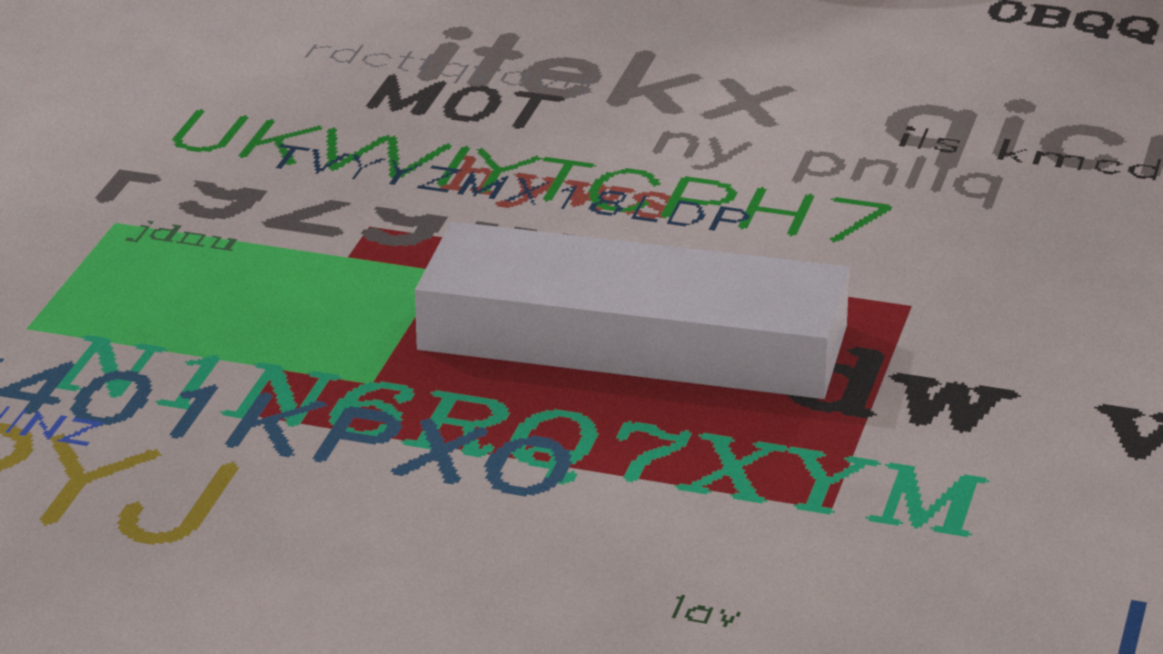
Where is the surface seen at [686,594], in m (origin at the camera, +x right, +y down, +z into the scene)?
(0.020, 0.050, 0.598)

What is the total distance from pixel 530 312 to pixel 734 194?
86mm

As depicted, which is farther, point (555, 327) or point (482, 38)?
point (482, 38)

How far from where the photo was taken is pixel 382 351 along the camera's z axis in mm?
671

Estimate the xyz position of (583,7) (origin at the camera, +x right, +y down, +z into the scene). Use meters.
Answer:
(0.001, -0.082, 0.811)

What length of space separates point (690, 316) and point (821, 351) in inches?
1.11

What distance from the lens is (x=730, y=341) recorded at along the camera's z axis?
0.653 meters

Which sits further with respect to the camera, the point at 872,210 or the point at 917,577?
the point at 872,210

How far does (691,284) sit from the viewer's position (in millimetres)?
665

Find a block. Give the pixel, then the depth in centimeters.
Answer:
(633,309), 65.7 centimeters

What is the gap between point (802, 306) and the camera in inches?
25.89

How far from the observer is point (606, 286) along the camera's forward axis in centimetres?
66.5

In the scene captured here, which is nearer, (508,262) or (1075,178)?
(508,262)

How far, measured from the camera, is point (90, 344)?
0.674 meters

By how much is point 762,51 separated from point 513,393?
167 millimetres

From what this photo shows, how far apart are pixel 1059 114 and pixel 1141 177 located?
34 millimetres

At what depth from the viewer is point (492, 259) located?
2.212 ft

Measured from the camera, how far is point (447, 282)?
0.666 m
